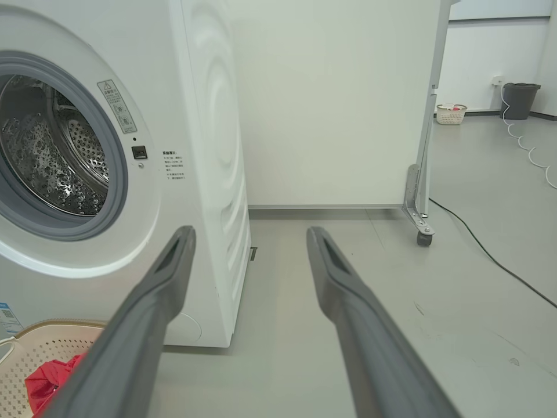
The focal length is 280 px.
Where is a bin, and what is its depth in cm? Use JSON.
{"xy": [517, 94], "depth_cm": 254.8}
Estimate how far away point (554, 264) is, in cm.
77.8
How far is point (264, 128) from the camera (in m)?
0.997
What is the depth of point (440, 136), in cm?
218.0
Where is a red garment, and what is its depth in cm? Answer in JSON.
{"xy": [47, 378], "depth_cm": 51.4}
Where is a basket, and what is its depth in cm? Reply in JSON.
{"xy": [53, 340], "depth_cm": 58.4}
